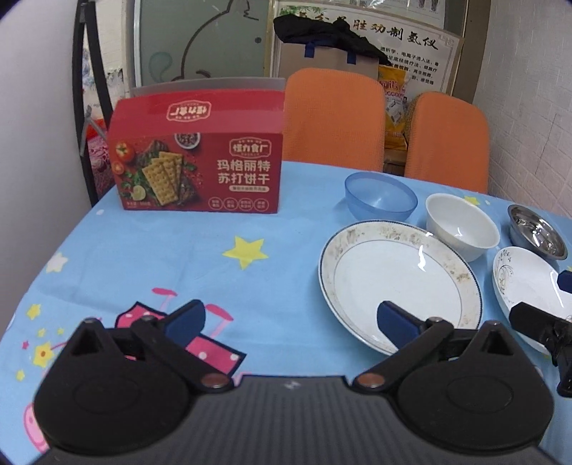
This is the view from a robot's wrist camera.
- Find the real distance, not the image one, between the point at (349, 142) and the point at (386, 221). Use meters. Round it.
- 0.58 m
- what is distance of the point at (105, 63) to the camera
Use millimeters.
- 1045 mm
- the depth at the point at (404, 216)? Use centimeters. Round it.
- 30 cm
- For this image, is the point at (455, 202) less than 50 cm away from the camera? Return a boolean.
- true
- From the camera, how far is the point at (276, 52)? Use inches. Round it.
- 38 in
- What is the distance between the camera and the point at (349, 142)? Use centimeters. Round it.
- 80 cm
